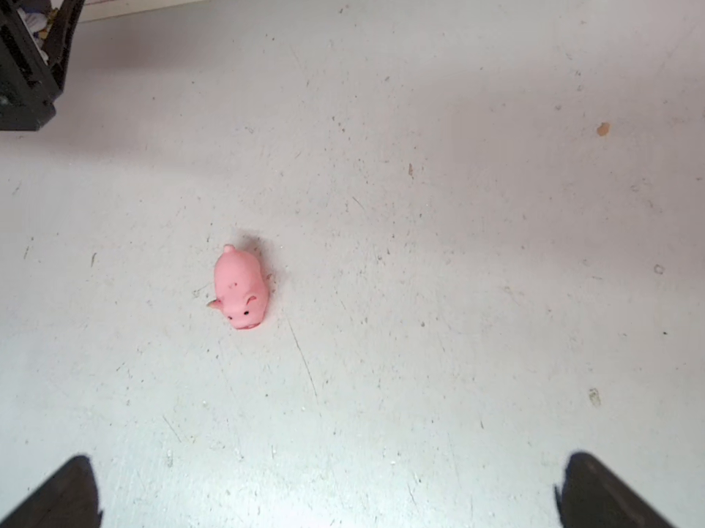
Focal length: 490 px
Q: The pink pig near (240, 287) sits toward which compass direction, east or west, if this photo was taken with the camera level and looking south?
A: East.
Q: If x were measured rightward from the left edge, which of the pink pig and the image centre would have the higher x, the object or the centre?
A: The centre.
